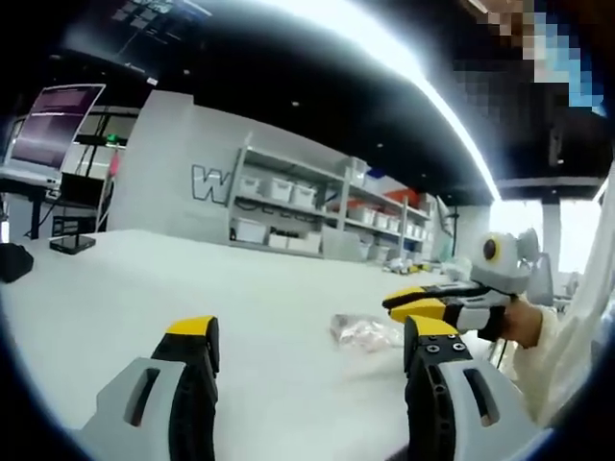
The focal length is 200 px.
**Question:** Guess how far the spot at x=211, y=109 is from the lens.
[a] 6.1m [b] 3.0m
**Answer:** b

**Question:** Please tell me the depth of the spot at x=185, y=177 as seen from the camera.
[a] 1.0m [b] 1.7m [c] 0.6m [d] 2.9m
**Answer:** d

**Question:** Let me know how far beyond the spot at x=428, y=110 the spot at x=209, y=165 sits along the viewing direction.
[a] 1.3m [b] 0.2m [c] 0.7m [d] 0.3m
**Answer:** c

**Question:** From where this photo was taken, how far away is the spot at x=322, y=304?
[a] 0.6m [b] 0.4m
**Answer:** b

